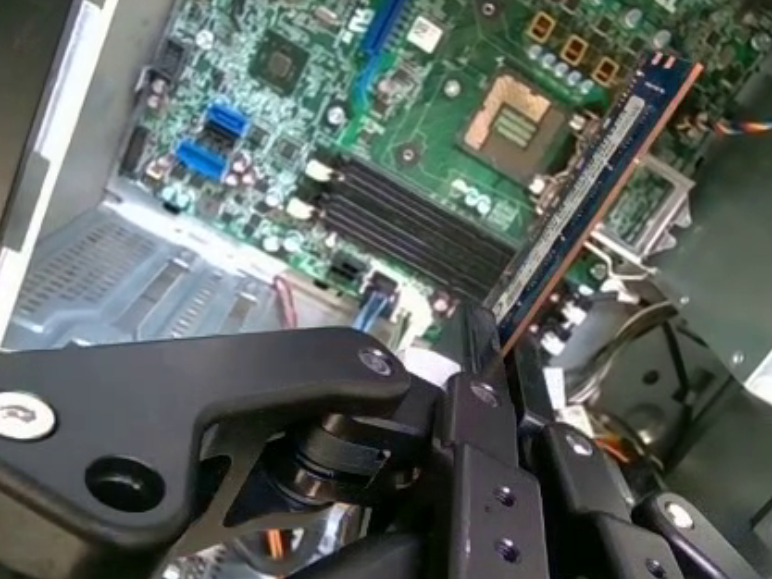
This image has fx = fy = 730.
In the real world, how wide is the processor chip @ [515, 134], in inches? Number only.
1.8

